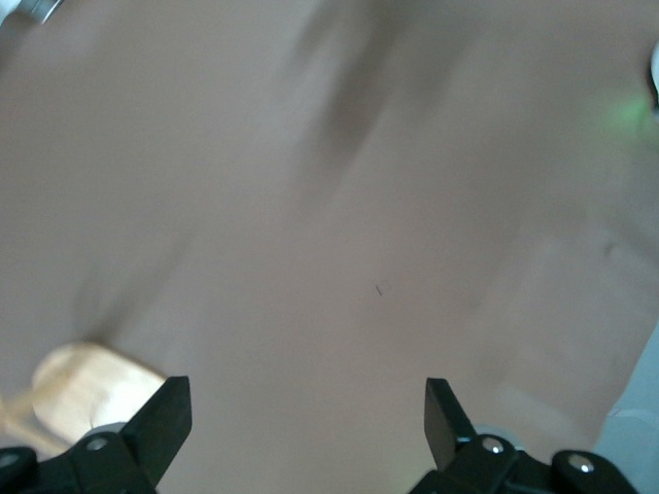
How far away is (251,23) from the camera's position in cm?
63.9

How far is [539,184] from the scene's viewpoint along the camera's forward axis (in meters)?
0.722

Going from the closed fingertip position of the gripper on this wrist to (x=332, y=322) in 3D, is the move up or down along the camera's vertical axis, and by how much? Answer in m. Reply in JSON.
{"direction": "down", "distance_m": 0.055}

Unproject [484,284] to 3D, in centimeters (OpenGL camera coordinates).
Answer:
(26.8, -5.8, -70.2)

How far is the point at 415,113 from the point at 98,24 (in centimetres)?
51.6

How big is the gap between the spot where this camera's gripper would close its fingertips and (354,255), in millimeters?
505

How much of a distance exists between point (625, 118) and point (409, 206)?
0.469m

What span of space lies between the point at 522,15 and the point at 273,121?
50.1cm

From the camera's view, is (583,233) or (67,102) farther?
(583,233)

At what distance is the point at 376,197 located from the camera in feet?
2.202

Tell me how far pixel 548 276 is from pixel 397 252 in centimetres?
29.0

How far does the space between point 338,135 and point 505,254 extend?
361mm

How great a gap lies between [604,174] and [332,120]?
52.6 cm

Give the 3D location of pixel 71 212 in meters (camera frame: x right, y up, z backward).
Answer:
(-0.390, 0.058, -0.591)

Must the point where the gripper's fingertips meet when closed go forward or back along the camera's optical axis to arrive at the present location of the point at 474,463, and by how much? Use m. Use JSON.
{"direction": "back", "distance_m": 0.066}

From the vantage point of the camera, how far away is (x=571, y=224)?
733 millimetres

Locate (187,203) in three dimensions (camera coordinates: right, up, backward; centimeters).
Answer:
(-22.6, 7.5, -62.0)

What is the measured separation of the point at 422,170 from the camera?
2.248 ft

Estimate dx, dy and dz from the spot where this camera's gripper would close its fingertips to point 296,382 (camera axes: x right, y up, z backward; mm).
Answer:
(-49, -150, -482)

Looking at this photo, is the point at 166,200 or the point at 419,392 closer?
the point at 166,200

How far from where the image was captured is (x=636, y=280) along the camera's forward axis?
2.481ft

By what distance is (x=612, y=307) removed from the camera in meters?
0.746

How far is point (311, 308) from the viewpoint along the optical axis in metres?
0.651

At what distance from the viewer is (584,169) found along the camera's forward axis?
73.8 centimetres

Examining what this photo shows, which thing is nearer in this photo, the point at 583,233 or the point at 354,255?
the point at 354,255
